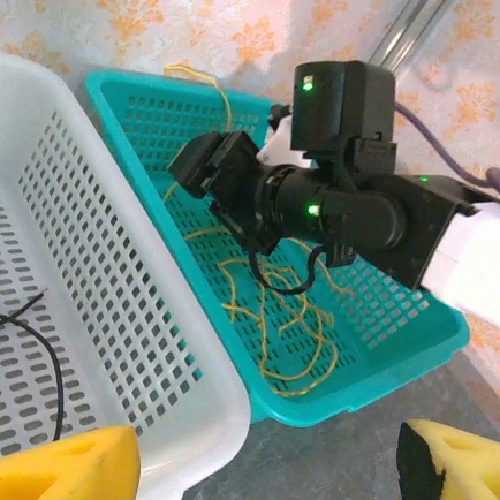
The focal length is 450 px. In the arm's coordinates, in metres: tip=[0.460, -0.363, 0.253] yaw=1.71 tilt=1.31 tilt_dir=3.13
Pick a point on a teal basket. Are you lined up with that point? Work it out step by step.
Teal basket: at (361, 386)
Going straight down, the gripper lands: below the picture
Gap right in the picture ≈ 0.138 m
Gap up in the picture ≈ 0.126 m
Picture right, in the arm's axes = (cos(yaw), sin(yaw)) = (cos(1.71), sin(1.71)) = (-0.139, 0.990)
Picture up, in the arm's axes = (-sin(yaw), cos(yaw)) = (-0.990, -0.139)
Move = gap right × picture right + gap up × picture up = 0.138 × (-0.139, 0.990) + 0.126 × (-0.990, -0.139) = (-0.144, 0.119) m
Goal = tip + move = (0.460, -0.363) + (-0.144, 0.119) = (0.316, -0.244) m
Length of the move = √((-0.144)² + 0.119²) = 0.187 m
Lined up (within 0.02 m)? 0.187 ≥ 0.02, so no
